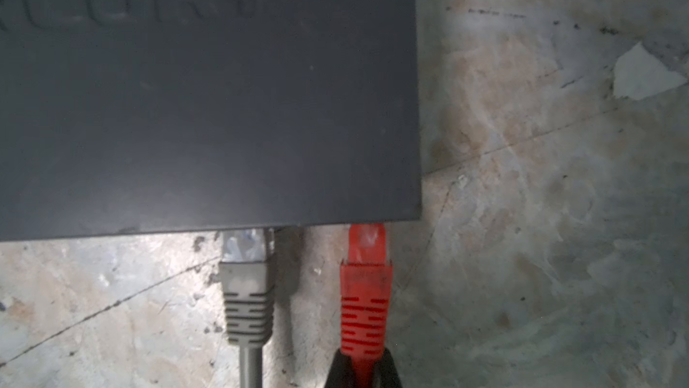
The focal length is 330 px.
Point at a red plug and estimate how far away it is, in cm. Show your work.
Position in the image: (362, 287)
Endpoints: (341, 348), (384, 348)
Span in the image = 384 − 341 = 43 px
Physical span ≈ 1.1 cm
Depth = focal length × physical span ÷ span in the image = 330 × 1.1 ÷ 43 = 8.4 cm
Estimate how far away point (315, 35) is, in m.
0.08
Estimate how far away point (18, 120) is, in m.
0.08
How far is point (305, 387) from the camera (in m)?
0.10
